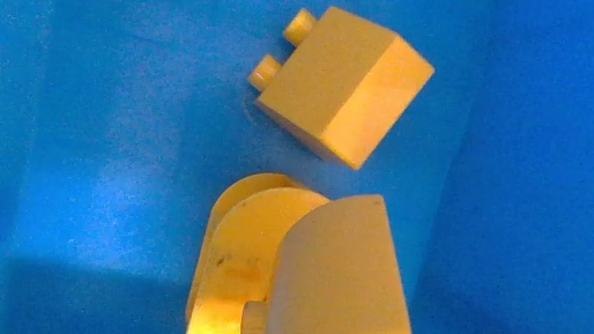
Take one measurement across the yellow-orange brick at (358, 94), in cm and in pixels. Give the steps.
Actual size ≈ 3.3 cm
Edges: (295, 45), (394, 122)
Size in the image = √((394 − 295)² + (122 − 45)²) = 125 px
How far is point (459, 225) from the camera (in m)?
0.137
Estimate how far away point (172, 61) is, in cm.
12.9
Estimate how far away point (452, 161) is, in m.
0.148
